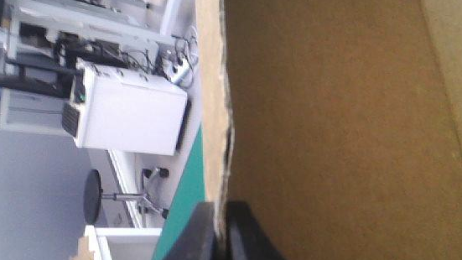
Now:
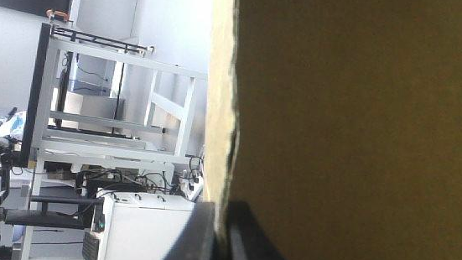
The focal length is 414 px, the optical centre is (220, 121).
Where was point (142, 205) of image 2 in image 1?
[124, 82]
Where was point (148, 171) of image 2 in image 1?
[130, 48]
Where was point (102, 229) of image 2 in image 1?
[83, 102]
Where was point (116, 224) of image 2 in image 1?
[97, 98]
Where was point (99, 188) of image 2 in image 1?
[78, 58]
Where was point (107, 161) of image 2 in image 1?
[86, 31]
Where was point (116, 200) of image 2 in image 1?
[98, 74]
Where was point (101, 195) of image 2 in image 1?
[81, 65]
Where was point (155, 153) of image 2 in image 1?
[137, 28]
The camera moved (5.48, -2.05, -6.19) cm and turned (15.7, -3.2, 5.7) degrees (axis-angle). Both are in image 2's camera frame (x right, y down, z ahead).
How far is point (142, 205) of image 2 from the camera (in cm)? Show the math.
In image 1: (124, 82)
Lens distortion: small
With the camera's turn undone = (124, 82) rotated by (-15.7, 3.2, -5.7) degrees = (149, 205)
Shift in x = 149 − 142 = 7 px, too small to triangulate
Depth by eye ≈ 245.5 cm
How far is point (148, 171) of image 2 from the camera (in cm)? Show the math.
In image 1: (130, 48)
Lens distortion: small
With the camera's turn undone = (130, 48) rotated by (-15.7, 3.2, -5.7) degrees = (154, 170)
Shift in x = 154 − 148 = 6 px, too small to triangulate
Depth by eye ≈ 303.2 cm
